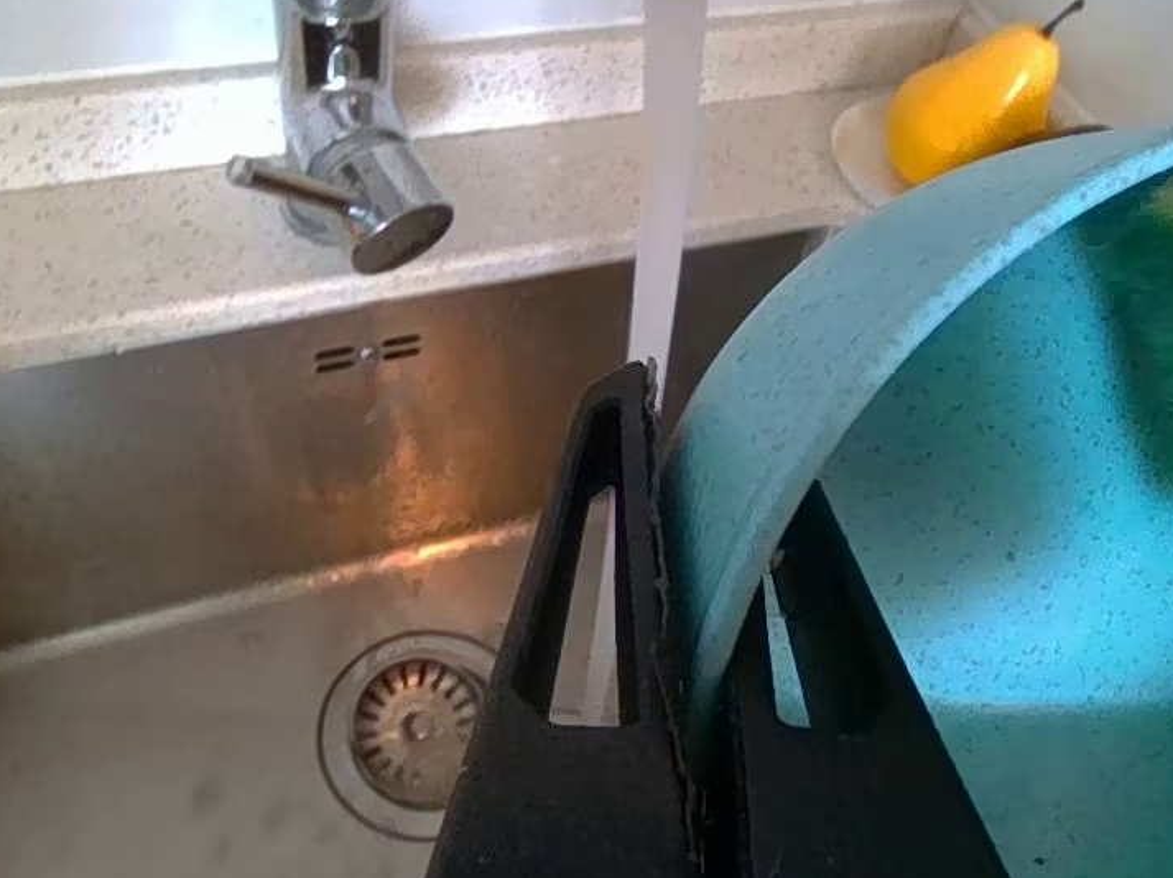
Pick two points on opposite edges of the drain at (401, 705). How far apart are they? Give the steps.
Actual size ≈ 10.5 cm
Edge pixels: (363, 821), (426, 632)
Apparent size = √((426 - 363)² + (821 - 632)²) = 199 px
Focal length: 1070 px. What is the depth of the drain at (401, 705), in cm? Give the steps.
Depth = focal length × actual size / apparent size = 1070 × 10.5 / 199 = 56.5 cm
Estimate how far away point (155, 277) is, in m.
0.446
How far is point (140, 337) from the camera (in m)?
0.435
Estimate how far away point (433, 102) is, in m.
0.516
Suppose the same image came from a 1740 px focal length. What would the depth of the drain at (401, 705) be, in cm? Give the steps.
Depth = focal length × actual size / apparent size = 1740 × 10.5 / 199 = 91.8 cm
